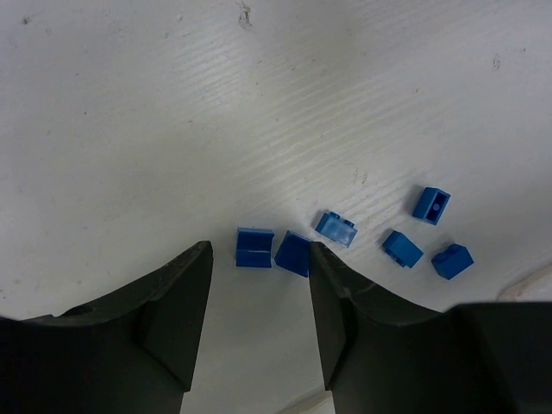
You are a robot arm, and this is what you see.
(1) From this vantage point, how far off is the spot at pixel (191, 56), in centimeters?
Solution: 14.2 cm.
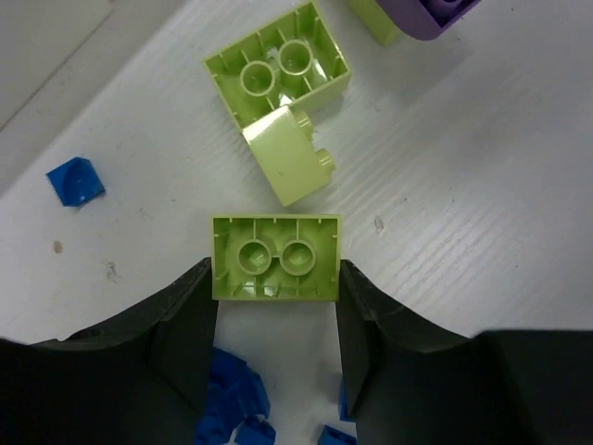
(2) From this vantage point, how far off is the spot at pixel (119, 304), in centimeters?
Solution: 16.2 cm.
